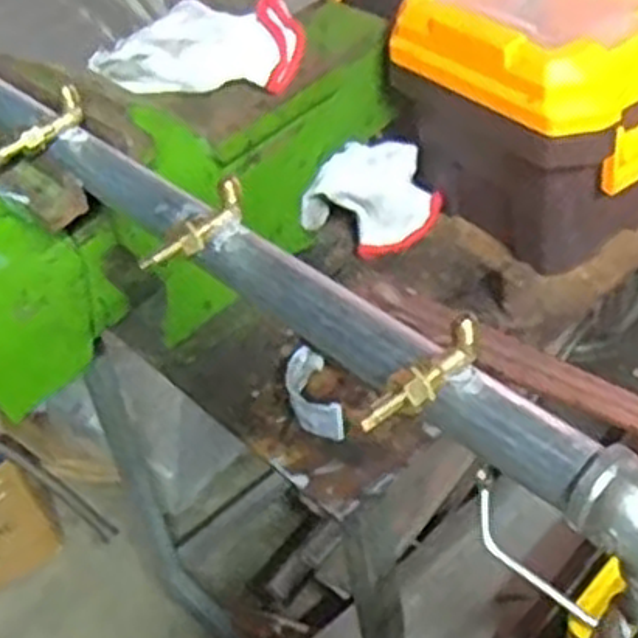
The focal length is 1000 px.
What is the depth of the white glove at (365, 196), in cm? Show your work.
Edges: (300, 200), (442, 200)
Real span ≈ 12.2 cm
Apparent span = 442 − 300 = 142 px
Depth = focal length × real span / apparent span = 1000 × 12.2 / 142 = 85.9 cm
